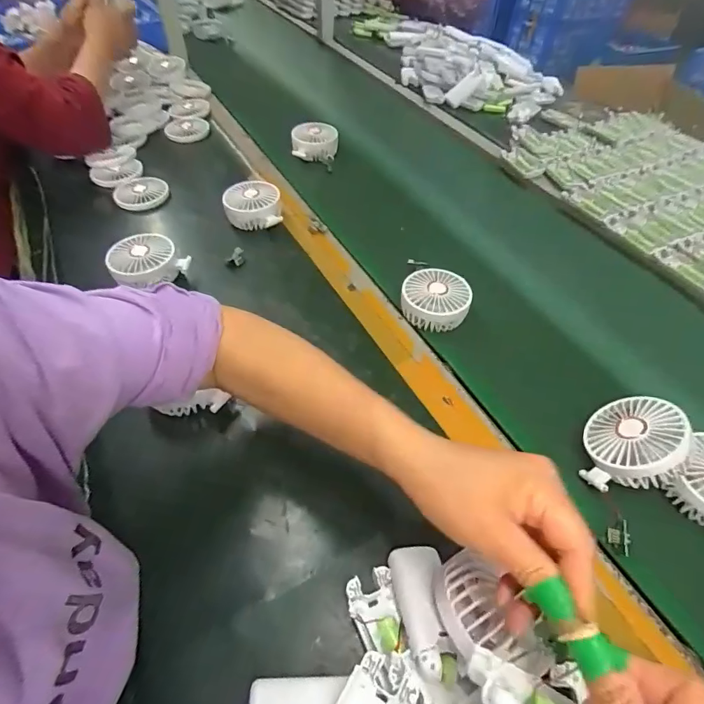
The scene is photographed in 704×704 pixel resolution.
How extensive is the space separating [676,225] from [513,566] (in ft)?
2.27

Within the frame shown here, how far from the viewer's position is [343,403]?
300 mm

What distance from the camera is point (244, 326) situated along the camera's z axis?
0.36 metres

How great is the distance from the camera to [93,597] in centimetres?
28.2

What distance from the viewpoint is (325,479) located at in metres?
0.43

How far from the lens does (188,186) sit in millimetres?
772

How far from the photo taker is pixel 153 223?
2.291ft

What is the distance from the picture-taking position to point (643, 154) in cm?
85.2

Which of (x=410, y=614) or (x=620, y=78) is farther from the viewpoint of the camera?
(x=620, y=78)

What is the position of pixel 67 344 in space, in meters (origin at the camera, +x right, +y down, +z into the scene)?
(-0.168, -0.004, 0.259)

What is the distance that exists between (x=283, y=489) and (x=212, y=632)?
12.8 cm

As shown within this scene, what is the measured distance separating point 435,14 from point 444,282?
116.3 centimetres

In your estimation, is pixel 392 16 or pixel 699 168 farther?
pixel 392 16

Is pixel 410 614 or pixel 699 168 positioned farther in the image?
pixel 699 168

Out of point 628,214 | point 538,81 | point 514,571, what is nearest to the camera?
point 514,571

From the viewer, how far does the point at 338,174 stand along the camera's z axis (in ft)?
2.76

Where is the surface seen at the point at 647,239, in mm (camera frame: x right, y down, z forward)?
(452, -172, 672)

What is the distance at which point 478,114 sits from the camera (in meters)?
0.97

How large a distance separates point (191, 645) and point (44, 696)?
0.10 metres

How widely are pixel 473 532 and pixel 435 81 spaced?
106.0cm

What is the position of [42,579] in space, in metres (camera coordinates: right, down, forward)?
(-0.182, 0.134, 0.259)

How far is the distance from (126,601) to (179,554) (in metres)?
0.05

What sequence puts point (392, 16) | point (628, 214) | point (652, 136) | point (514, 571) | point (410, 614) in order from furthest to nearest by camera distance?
point (392, 16), point (652, 136), point (628, 214), point (410, 614), point (514, 571)
